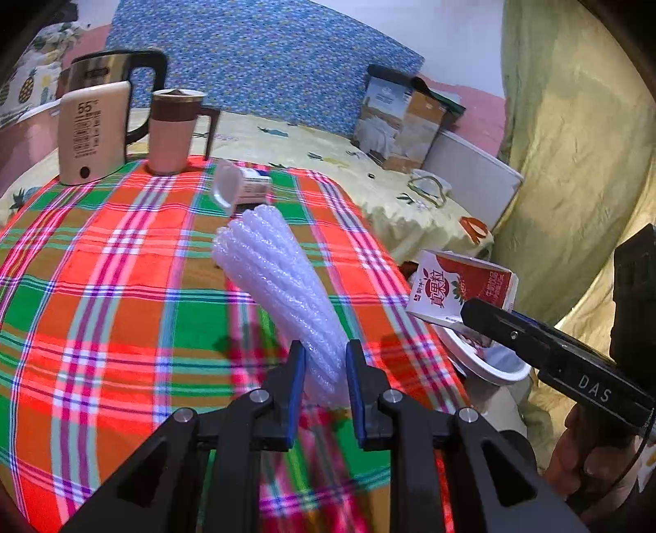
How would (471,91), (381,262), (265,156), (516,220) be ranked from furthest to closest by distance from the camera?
(471,91)
(516,220)
(265,156)
(381,262)

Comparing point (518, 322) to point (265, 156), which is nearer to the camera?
point (518, 322)

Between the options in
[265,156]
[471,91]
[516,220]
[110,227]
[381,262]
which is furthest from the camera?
[471,91]

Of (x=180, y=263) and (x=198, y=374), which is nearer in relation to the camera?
(x=198, y=374)

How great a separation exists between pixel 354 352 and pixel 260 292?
0.05 metres

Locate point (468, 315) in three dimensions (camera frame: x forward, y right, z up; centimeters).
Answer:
(13.5, 8.7, -2.0)

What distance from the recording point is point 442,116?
1084 millimetres

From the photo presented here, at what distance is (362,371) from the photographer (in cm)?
9.4

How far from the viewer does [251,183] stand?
284mm

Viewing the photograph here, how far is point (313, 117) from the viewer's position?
4.236 ft

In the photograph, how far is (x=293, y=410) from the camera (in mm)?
75

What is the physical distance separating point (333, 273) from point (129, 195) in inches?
11.51

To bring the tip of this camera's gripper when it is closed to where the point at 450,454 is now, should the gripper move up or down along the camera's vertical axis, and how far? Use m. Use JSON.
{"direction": "down", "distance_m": 0.017}

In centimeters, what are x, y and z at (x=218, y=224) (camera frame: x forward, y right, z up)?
(26.9, -12.2, 6.8)

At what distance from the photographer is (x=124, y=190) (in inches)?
9.90

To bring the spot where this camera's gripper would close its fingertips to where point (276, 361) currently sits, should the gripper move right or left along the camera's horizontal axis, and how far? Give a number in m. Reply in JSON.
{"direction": "left", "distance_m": 0.035}

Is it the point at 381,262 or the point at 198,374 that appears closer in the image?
the point at 198,374

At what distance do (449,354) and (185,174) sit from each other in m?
0.46

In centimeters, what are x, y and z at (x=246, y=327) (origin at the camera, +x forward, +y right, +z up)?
(18.7, -6.0, -3.5)

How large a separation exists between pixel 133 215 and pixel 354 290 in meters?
0.27

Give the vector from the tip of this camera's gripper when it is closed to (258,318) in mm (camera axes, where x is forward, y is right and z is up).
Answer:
(68, -53, 6)

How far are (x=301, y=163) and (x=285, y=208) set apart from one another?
537mm

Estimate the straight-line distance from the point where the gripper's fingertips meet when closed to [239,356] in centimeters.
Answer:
7.3

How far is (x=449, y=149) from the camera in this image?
119.1 cm

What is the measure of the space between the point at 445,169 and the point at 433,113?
0.34 metres

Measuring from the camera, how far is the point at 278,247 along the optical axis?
12.1 cm

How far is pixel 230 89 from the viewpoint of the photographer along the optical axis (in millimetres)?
993
